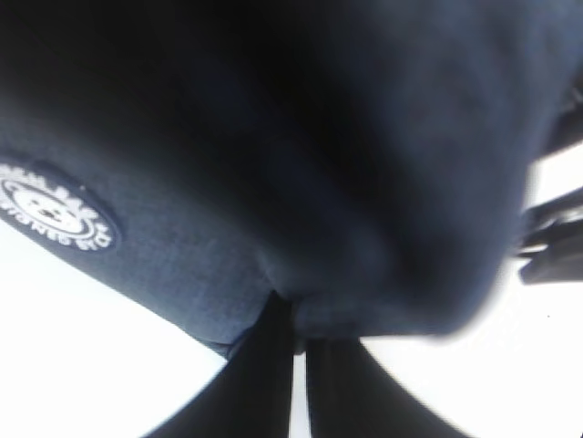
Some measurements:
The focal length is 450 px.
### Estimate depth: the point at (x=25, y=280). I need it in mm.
216 mm

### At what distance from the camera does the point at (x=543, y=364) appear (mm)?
260 mm

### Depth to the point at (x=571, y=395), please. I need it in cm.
26.0 cm

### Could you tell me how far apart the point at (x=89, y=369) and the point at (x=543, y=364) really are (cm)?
24.5 cm

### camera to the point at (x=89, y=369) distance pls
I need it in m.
0.216 m

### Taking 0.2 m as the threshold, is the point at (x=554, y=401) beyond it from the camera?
yes

